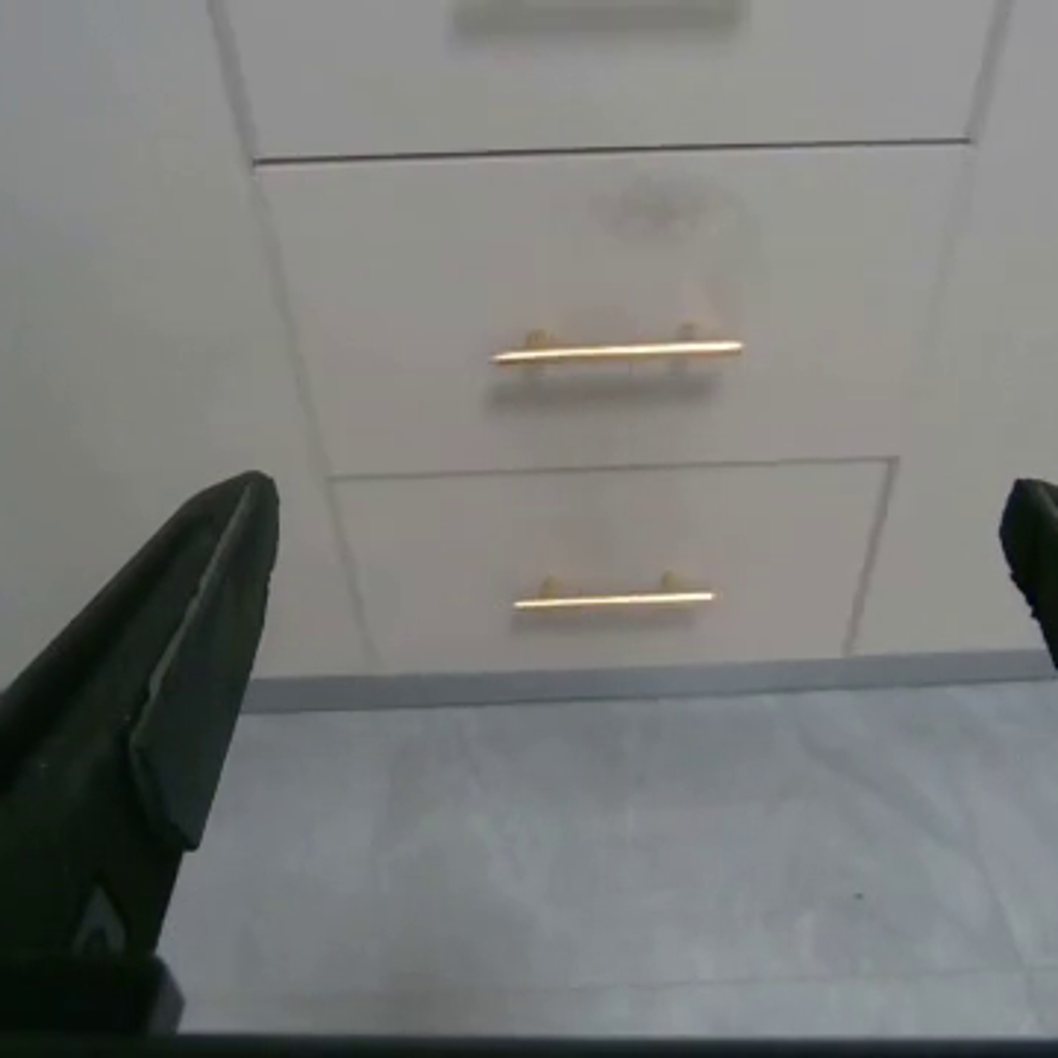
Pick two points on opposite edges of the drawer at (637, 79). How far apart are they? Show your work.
True size ≈ 40.2 cm
Edges: (242, 79), (977, 79)
Size in pixels = 977 - 242 = 735 px
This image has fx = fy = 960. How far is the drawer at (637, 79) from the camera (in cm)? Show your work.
Distance = focal length · true size / size in pixels = 960 · 40.2 / 735 = 52.5 cm
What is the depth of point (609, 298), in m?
0.612
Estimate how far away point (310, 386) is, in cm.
65.0
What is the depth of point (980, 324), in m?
0.638
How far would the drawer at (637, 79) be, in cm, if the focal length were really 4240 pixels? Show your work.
Distance = focal length · true size / size in pixels = 4240 · 40.2 / 735 = 231.9 cm
